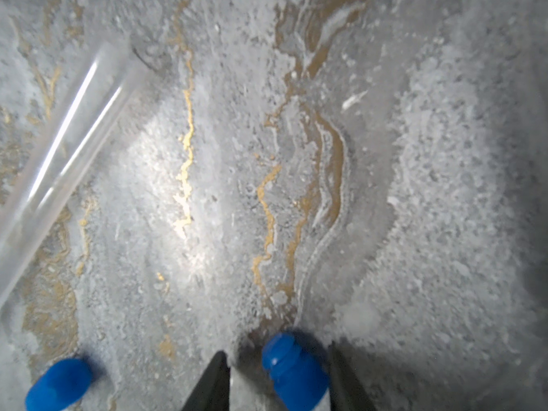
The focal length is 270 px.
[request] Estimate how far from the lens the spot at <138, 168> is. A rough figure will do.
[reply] approximately 0.10 m
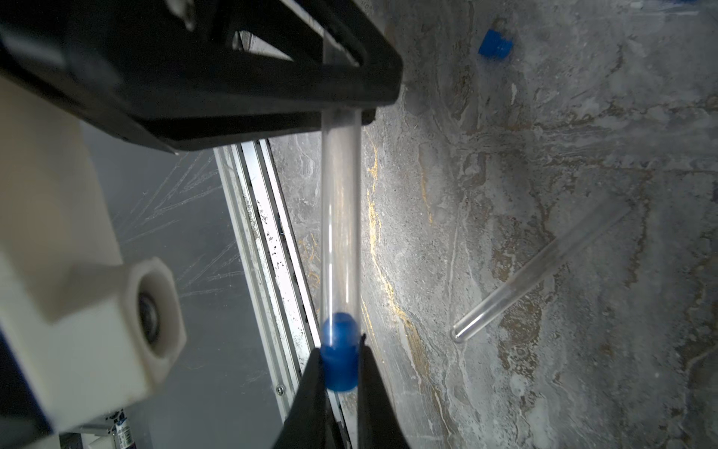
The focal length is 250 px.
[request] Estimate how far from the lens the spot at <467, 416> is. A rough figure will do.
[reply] approximately 0.22 m
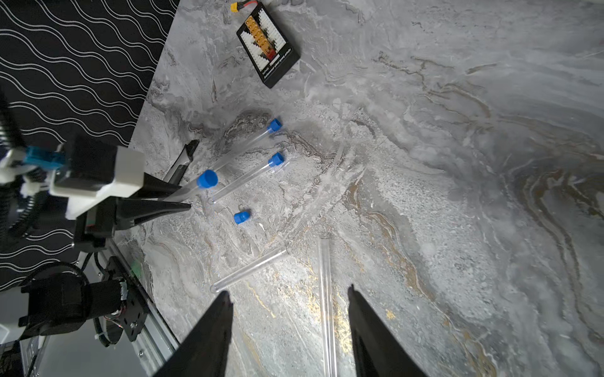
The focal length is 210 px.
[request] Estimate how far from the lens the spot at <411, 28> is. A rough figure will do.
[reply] approximately 0.26 m
